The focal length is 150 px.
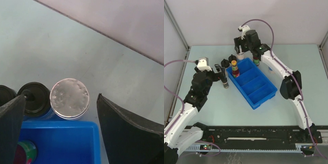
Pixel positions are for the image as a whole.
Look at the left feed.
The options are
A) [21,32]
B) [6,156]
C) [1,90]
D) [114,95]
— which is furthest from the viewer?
[21,32]

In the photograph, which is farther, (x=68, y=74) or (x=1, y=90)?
(x=68, y=74)

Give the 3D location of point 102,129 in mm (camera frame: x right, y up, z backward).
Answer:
(17, -42, -133)

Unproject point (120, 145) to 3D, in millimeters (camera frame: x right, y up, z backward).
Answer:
(24, -39, -95)

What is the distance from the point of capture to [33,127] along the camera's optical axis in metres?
0.257

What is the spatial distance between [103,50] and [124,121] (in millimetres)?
328

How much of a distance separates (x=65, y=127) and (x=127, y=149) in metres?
0.186

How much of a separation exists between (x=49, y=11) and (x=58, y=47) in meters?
0.128

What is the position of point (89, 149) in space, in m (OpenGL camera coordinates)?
(0.016, -0.144, -0.320)

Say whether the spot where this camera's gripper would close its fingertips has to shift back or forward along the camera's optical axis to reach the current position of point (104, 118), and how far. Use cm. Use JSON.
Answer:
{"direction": "back", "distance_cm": 2.1}

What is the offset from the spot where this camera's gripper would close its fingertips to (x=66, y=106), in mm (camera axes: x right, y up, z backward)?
(-1, -18, -58)

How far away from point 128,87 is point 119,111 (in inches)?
11.04

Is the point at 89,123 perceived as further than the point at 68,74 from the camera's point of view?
No

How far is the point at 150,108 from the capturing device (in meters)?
0.359

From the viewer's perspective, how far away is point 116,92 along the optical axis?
367 millimetres

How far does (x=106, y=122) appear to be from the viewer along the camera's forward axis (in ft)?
0.395

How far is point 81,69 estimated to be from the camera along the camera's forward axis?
382 mm

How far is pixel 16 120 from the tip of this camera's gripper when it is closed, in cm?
4.8

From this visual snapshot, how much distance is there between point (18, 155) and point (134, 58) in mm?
338

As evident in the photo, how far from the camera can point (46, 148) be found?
0.321m

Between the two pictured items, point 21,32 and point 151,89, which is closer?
point 151,89

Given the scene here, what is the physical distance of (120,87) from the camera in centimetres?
37.1

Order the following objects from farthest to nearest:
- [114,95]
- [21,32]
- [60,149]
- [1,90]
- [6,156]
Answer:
[21,32] → [114,95] → [60,149] → [1,90] → [6,156]

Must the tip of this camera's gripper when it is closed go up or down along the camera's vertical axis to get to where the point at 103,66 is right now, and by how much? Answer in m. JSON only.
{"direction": "up", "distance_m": 0.056}

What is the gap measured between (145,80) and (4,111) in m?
0.351

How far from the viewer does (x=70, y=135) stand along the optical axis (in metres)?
0.328

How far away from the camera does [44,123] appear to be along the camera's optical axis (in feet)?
0.856
